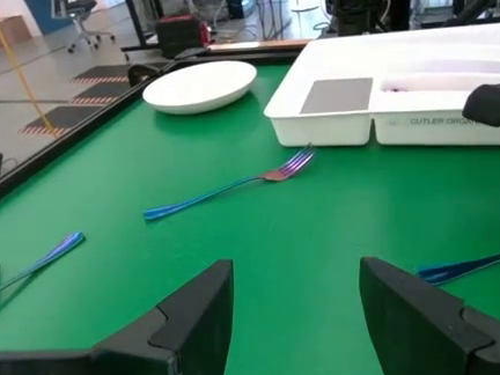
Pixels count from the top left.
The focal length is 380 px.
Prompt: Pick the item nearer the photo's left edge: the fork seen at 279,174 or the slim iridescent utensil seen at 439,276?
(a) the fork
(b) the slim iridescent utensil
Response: a

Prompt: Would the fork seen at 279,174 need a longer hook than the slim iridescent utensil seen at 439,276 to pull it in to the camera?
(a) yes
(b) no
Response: a

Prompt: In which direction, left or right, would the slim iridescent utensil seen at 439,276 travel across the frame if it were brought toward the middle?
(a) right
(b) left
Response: b

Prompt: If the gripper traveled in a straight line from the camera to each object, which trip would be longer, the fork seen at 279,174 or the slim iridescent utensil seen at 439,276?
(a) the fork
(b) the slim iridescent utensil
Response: a

